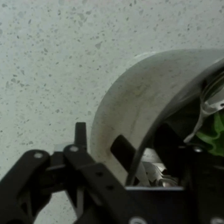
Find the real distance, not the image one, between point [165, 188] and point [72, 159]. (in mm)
45 millimetres.
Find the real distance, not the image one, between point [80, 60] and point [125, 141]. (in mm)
94 millimetres.
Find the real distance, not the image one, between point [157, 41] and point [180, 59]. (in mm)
73 millimetres.
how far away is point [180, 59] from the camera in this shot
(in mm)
146 millimetres.
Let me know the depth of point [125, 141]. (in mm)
129 millimetres.
